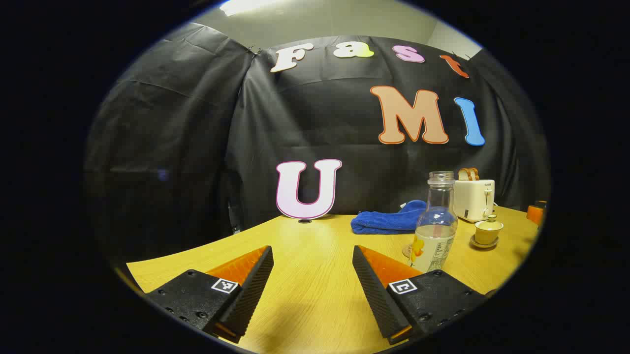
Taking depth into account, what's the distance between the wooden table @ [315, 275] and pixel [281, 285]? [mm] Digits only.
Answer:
63
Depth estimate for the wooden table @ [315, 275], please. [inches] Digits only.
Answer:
8.8
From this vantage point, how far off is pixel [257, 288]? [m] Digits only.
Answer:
0.079
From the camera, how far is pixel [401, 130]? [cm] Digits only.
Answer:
58.7
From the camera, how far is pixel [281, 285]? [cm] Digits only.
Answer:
18.8
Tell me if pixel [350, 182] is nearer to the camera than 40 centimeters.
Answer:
no
